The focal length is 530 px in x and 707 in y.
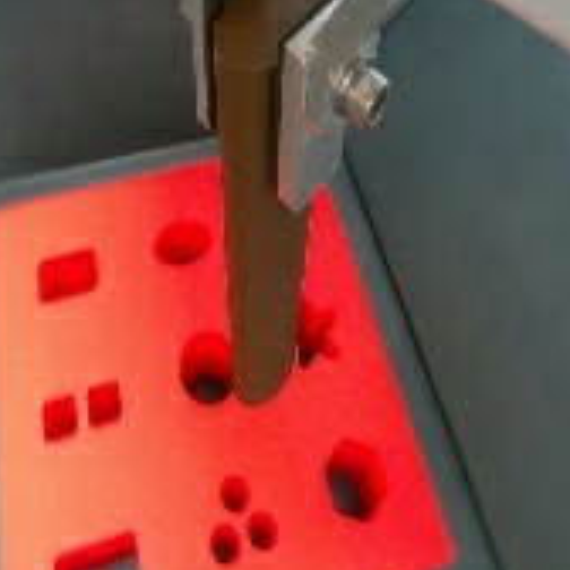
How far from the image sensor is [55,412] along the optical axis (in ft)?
0.97

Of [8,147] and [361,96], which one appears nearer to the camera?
[361,96]

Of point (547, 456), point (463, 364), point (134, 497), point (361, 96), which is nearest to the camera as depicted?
point (361, 96)

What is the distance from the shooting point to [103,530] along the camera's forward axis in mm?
272

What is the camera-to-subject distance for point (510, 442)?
0.35 metres

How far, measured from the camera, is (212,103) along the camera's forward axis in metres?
0.15

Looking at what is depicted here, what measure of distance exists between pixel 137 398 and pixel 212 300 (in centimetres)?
6.5

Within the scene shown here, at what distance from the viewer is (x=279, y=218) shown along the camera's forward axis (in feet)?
0.55

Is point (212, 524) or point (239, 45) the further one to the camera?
point (212, 524)

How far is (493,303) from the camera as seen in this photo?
36.6 cm

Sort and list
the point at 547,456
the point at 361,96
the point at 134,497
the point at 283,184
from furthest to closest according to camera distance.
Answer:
1. the point at 547,456
2. the point at 134,497
3. the point at 283,184
4. the point at 361,96

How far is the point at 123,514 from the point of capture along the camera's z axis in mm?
277

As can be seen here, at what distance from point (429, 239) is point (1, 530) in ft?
1.02

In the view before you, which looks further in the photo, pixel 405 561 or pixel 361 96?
pixel 405 561

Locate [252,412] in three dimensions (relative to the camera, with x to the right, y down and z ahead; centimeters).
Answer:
(-1.9, 5.5, 30.9)

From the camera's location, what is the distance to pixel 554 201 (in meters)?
0.35

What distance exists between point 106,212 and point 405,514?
0.23 metres

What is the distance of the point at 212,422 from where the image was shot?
0.30 meters

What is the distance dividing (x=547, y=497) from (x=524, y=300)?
0.295ft

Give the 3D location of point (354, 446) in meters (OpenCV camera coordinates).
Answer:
(0.040, 0.070, 0.317)

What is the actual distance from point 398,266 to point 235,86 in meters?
0.30

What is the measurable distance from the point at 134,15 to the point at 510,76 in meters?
0.27

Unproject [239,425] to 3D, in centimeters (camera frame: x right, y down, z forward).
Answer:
(-2.7, 6.0, 30.5)
